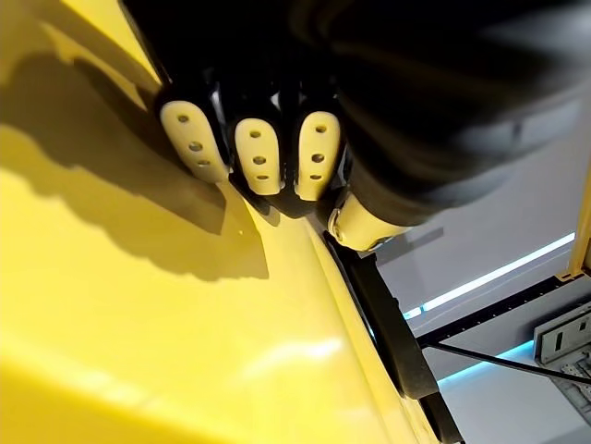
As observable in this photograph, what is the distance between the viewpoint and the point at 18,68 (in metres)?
0.060

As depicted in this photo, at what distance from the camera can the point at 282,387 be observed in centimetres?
8.8

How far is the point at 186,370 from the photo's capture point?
0.067m

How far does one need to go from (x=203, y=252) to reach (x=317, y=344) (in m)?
0.077

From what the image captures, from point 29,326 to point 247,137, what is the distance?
0.065 m

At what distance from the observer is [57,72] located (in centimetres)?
6.9

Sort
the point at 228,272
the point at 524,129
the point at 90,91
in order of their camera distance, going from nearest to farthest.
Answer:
the point at 524,129 → the point at 90,91 → the point at 228,272

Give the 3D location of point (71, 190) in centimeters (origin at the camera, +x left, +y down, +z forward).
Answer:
(5.1, -0.8, 6.1)

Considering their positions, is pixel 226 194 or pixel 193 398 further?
pixel 226 194

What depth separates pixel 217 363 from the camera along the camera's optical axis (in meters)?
0.074

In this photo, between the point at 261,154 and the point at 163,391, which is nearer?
the point at 163,391

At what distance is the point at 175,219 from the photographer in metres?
0.088

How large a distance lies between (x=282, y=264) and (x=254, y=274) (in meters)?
0.040

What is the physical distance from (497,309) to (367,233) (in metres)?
0.890

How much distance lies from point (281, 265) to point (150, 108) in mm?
89

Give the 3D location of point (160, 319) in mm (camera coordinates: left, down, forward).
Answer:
(34, 22, 66)

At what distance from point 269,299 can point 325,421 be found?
51 mm

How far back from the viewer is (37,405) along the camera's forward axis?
4.1 centimetres

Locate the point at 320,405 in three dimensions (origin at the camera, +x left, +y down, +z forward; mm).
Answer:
(-7, 70, 109)

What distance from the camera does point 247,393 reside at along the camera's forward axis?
0.083 meters

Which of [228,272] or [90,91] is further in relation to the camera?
[228,272]

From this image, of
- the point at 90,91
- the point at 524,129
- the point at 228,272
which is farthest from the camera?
the point at 228,272

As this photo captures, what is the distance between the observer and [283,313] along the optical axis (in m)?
0.117
